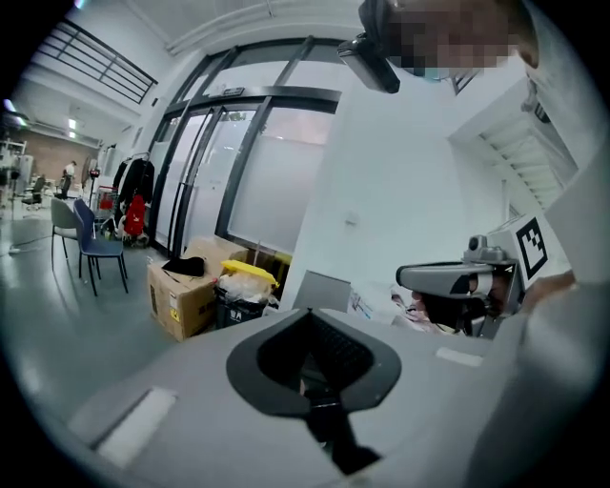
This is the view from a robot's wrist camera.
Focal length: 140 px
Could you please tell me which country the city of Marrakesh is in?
Morocco
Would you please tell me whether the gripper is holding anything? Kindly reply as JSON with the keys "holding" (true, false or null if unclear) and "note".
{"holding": null, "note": "No held object can be clearly made out."}
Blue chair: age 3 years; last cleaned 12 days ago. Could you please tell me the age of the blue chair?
3 years
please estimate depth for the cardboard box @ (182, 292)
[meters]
about 0.71 m
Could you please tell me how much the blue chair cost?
Sorry, the photo can't tell me that.
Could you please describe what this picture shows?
A fisheye view of a bright indoor workspace with a pale table surface and a dark gripper in front, and chairs, cardboard boxes, a bin and large glass doors beyond, with a person partly visible at the upper right.
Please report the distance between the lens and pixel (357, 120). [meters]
about 1.04 m
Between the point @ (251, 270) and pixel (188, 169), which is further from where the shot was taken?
pixel (188, 169)
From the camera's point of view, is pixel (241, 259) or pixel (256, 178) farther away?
pixel (256, 178)
